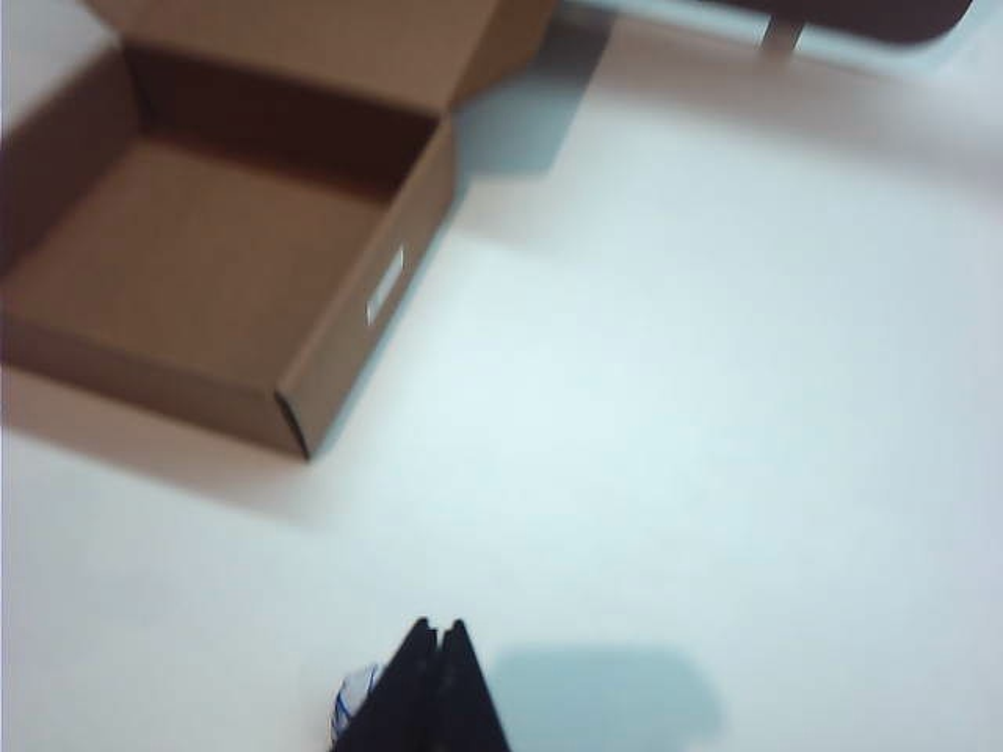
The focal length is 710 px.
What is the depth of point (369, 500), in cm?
31.9
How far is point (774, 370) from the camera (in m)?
0.363
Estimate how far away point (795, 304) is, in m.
0.386
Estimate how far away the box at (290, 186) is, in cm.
39.0
